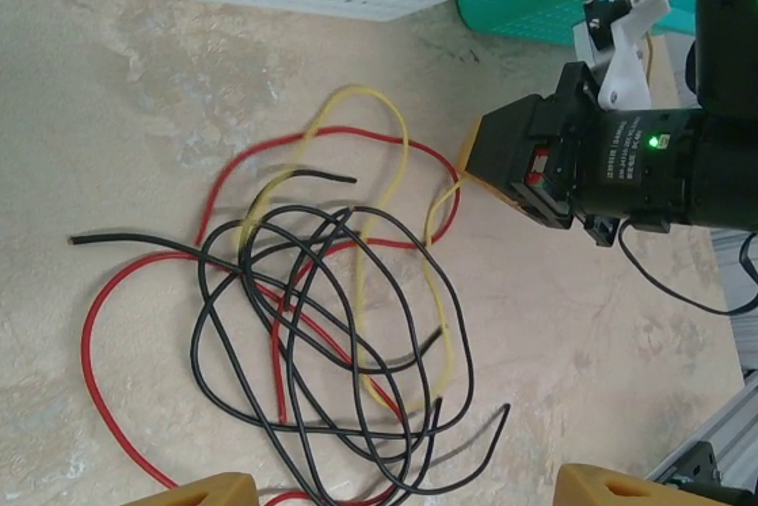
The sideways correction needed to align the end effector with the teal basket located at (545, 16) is 10.0 centimeters right.
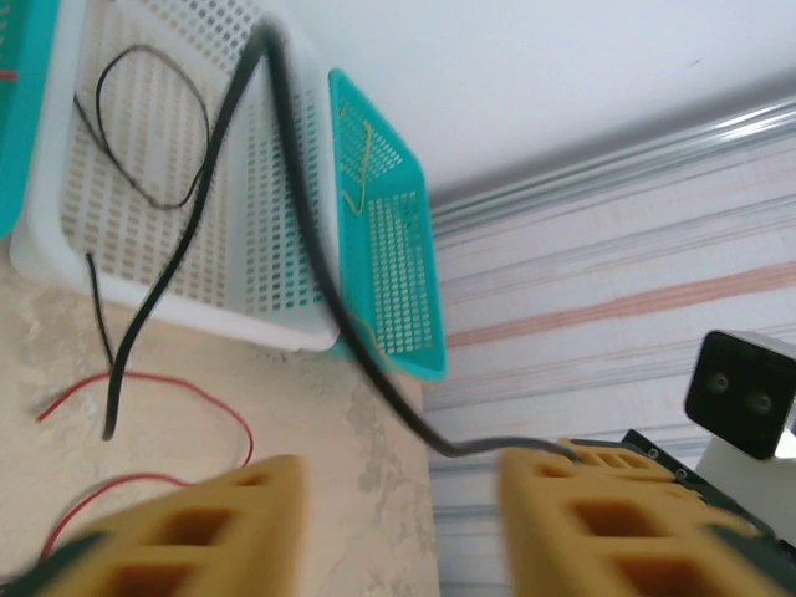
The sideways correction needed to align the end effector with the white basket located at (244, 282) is 15.0 centimeters left.
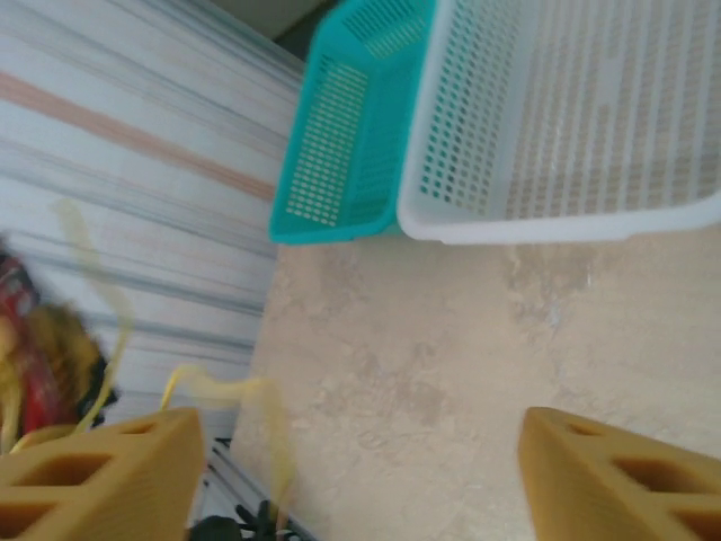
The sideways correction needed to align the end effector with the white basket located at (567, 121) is 19.1 centimeters right.
